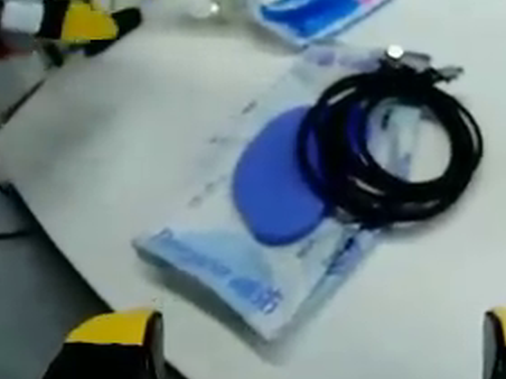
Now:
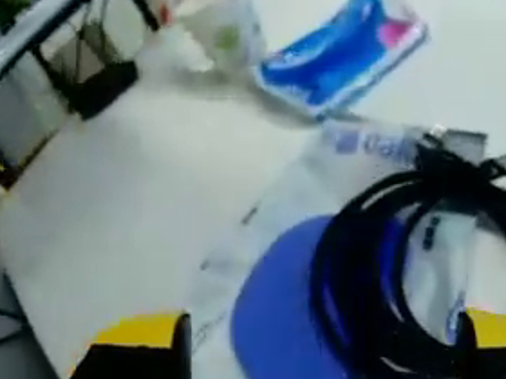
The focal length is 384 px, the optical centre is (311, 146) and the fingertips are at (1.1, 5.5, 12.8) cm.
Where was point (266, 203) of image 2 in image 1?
[261, 100]
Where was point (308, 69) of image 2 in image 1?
[297, 13]
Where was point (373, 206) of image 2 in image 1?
[345, 98]
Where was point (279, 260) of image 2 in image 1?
[271, 135]
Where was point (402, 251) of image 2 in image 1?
[366, 124]
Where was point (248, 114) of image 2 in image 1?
[245, 45]
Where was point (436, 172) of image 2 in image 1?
[390, 73]
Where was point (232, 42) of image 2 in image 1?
out of view
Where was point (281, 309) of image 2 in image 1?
[272, 166]
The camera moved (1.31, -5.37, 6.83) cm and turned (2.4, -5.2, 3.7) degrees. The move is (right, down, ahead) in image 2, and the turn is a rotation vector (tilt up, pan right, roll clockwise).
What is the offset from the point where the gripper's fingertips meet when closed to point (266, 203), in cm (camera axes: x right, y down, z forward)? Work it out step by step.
Same point in image 1: (261, 100)
Lens distortion: small
With the camera's turn undone = (261, 100) rotated by (-2.4, 5.2, -3.7) degrees = (294, 119)
Disparity in y = 119 - 203 = -84 px
Pixels from centre = 119 - 146 = -27 px
Depth = (focal length * move down - pixels from centre * move ahead) / disparity = (384 * (-5.37) - (-27) * 6.83) / (-84) = (-2062.08 - (-184.41)) / (-84) = -1877.67 / (-84) = 22.4 cm
Right of the camera = (x - centre x) * depth / focal length = (266 - 311) * 22.4 / 384 = -2.6 cm
Down from the camera = (y - centre y) * depth / focal length = (203 - 146) * 22.4 / 384 = 3.3 cm
Offset = (right, down, depth) - fingertips = (-2.6, 3.3, 22.4) - (1.1, 5.5, 12.8) = (-3.7, -2.2, 9.6) cm
Between the fingers? no
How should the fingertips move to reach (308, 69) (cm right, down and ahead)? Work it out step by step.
Same point in image 1: (297, 13)
Lens distortion: too large to triangulate
Depth by eye: about 28.4 cm
Right of the camera = (x - centre x) * depth / focal length = (308 - 311) * 28.4 / 384 = -0.2 cm
Down from the camera = (y - centre y) * depth / focal length = (69 - 146) * 28.4 / 384 = -5.7 cm
Offset = (right, down, depth) - fingertips = (-0.2, -5.7, 28.4) - (1.1, 5.5, 12.8) = (-1.3, -11.2, 15.6) cm
Between the fingers? no
